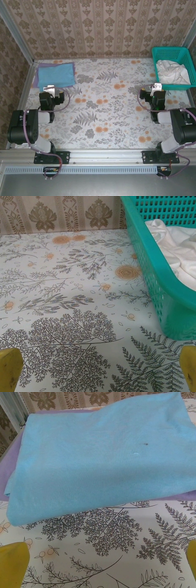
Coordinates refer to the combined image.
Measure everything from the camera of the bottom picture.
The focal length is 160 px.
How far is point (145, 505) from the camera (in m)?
0.188
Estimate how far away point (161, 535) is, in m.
0.163
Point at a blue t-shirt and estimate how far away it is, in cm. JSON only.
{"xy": [111, 453], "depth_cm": 18.9}
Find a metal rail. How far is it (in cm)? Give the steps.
Location: (11, 408)
Endpoints: (5, 412), (23, 402)
Size in pixels = √((23 - 5)² + (412 - 402)²) = 21 px
Actual size ≈ 5.2 cm
Distance = focal length × actual size / size in pixels = 160 × 5.2 / 21 = 39.6 cm
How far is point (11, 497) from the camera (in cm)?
17.6
